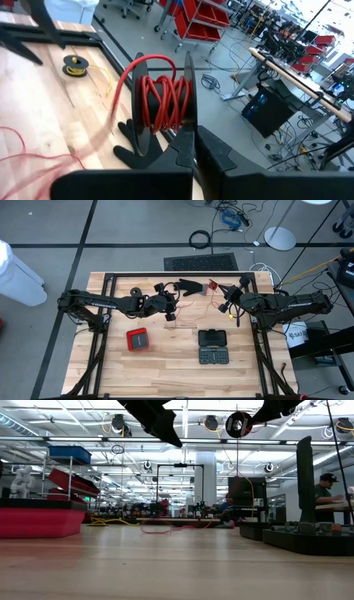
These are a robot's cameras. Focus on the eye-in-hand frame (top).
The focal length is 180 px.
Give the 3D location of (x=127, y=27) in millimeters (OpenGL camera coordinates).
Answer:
(-851, 1234, -3012)

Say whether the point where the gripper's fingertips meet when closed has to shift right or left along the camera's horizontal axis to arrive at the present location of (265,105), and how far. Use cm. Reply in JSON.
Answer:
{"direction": "right", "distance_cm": 107.0}

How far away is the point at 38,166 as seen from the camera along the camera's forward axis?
1.051ft

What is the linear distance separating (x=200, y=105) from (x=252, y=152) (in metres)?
0.772

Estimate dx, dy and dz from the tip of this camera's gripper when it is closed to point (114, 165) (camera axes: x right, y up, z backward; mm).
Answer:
(-146, -119, -275)

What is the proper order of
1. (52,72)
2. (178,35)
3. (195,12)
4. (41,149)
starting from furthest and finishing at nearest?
(178,35)
(195,12)
(52,72)
(41,149)

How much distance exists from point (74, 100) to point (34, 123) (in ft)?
0.349

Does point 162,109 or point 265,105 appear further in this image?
point 265,105

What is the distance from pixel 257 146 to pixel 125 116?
75.67 inches

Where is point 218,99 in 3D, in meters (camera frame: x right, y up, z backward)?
(0.565, 0.017, -2.484)

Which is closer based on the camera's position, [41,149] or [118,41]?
[41,149]

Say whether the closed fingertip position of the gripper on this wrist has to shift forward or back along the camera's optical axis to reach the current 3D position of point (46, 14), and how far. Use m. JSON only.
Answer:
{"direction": "forward", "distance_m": 0.099}

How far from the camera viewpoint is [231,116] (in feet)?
7.558

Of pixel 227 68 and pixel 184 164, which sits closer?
pixel 184 164

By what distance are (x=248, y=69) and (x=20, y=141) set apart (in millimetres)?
4091

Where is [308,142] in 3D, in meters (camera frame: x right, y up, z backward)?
(1.761, -0.556, -2.388)

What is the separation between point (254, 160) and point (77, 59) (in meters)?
1.854

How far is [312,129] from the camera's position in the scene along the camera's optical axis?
2082mm

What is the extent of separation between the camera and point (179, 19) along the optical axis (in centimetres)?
309.5

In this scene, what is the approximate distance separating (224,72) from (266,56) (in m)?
1.304

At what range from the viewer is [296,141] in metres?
2.258

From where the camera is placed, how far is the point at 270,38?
230.2 cm

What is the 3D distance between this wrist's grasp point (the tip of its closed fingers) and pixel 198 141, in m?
0.021

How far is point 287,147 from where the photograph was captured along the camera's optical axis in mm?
2250

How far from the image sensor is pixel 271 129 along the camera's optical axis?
2.207 metres

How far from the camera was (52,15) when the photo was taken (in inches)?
57.17

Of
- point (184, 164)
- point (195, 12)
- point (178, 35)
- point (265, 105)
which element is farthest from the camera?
point (178, 35)
